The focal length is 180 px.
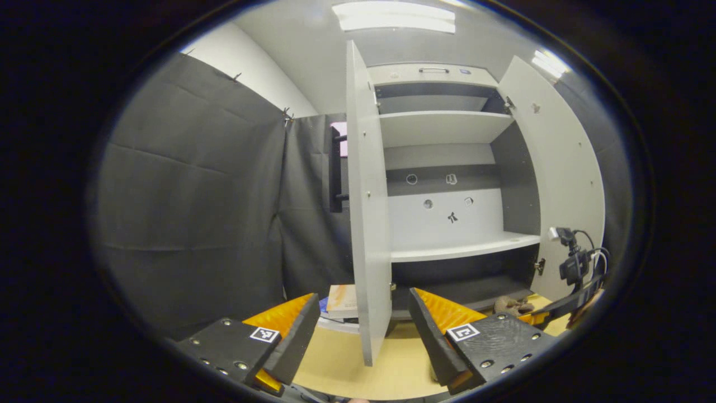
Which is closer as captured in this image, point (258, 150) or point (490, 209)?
point (490, 209)

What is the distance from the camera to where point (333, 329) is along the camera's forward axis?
19.65 inches

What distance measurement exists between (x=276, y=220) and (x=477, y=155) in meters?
1.071

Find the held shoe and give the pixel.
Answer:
[512, 305]

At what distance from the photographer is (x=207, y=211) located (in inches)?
24.02

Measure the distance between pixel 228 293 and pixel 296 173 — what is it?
81.5 centimetres

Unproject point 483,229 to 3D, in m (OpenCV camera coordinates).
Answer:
(0.491, 0.115, 0.567)

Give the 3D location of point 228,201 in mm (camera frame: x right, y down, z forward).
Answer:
(-652, -12, 733)

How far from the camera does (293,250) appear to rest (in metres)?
0.898

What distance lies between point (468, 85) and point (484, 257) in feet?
2.385

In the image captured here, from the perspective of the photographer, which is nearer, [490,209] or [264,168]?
[490,209]

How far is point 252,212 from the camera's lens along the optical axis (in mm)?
853

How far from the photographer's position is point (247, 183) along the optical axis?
2.841 feet

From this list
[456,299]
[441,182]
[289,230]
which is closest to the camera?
[456,299]

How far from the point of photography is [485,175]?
1.888ft

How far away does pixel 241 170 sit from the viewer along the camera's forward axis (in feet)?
2.744

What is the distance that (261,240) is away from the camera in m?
0.833

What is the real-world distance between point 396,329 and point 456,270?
0.348 m
